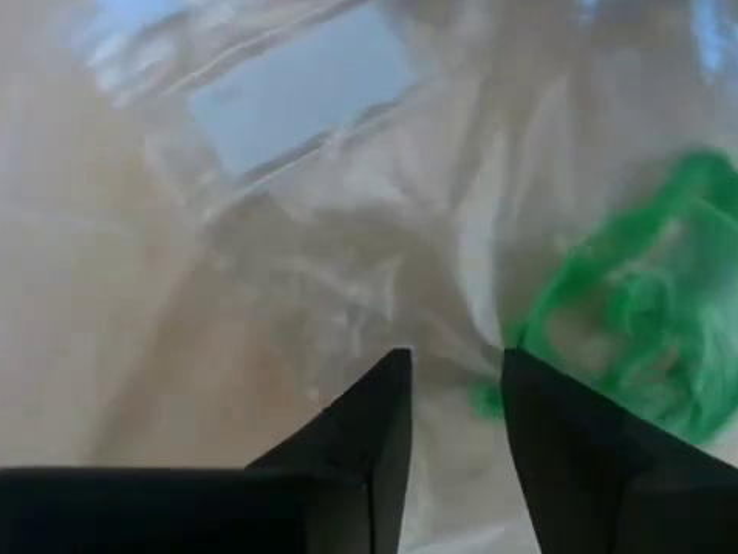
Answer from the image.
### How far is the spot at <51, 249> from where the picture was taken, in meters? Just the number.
0.105

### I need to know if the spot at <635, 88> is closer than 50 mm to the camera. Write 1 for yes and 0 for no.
0

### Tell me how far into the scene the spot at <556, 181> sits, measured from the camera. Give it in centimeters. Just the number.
11.5

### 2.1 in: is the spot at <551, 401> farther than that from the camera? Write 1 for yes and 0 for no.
1

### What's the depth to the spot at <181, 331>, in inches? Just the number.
4.3

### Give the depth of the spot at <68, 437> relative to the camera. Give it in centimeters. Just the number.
10.7

